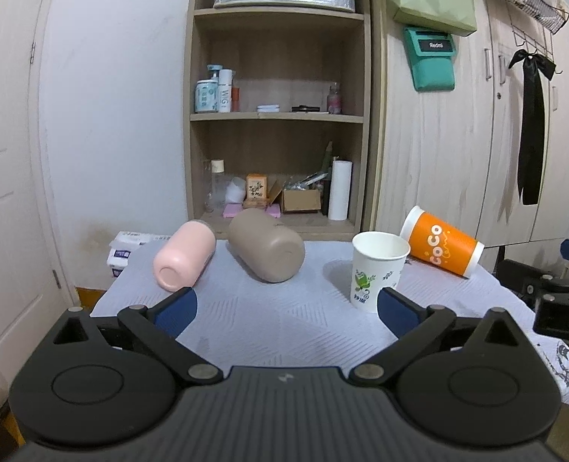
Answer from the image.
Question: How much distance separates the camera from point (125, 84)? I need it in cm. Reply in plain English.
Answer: 92.1 cm from the camera.

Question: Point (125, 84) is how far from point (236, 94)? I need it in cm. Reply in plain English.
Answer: Around 59.0 cm.

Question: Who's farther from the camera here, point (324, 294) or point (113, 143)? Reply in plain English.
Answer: Looks like point (113, 143).

